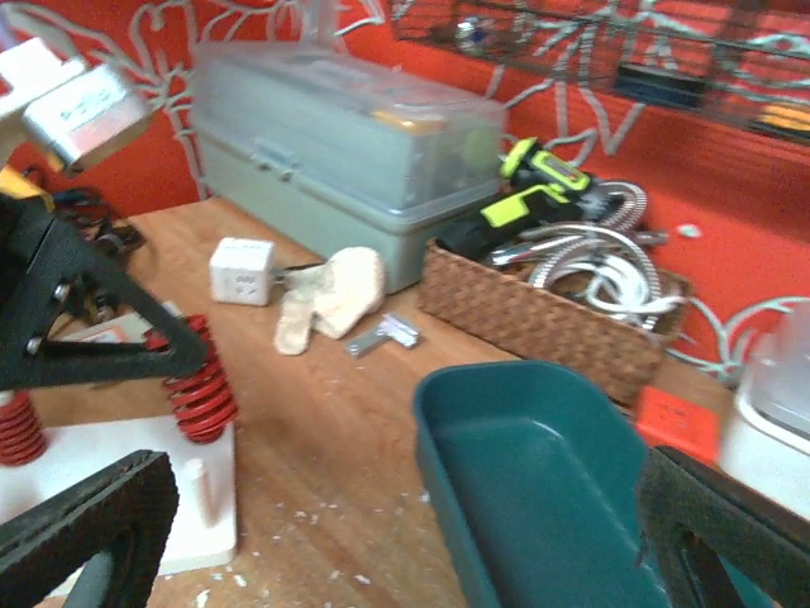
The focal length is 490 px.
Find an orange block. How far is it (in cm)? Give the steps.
Position in the image: (671, 421)
Endpoints: (638, 413), (718, 437)
Size in pixels = √((718 − 638)² + (437 − 413)²) = 84 px
Physical size ≈ 6.3 cm
Depth = focal length × physical size ÷ size in pixels = 490 × 6.3 ÷ 84 = 36.8 cm
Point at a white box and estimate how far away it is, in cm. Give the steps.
Position in the image: (241, 265)
Endpoints: (238, 303), (245, 238)
Size in pixels = √((245 − 238)² + (303 − 238)²) = 65 px
Physical size ≈ 7.3 cm
Depth = focal length × physical size ÷ size in pixels = 490 × 7.3 ÷ 65 = 55.0 cm
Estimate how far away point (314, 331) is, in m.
0.520
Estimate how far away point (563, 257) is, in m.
0.505
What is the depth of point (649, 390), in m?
0.424
